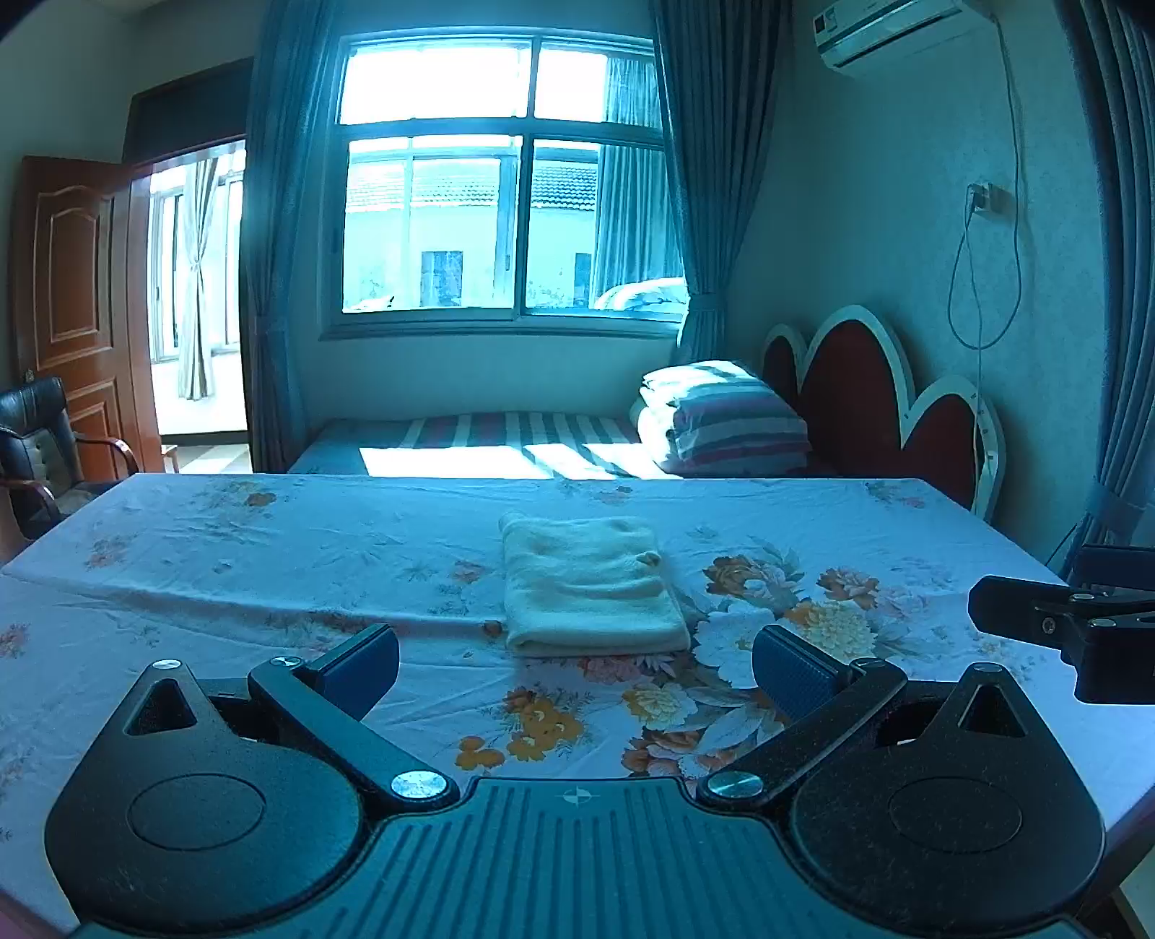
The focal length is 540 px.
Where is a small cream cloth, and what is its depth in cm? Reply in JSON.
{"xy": [589, 586], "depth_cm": 59.0}
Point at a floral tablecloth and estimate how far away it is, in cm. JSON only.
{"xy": [253, 550], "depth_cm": 64.9}
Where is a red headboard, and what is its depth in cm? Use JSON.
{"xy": [867, 398], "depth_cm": 158.5}
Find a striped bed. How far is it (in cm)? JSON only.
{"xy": [506, 434], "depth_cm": 208.2}
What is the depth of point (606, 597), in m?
0.576
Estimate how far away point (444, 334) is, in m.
2.170
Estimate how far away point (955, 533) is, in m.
0.815
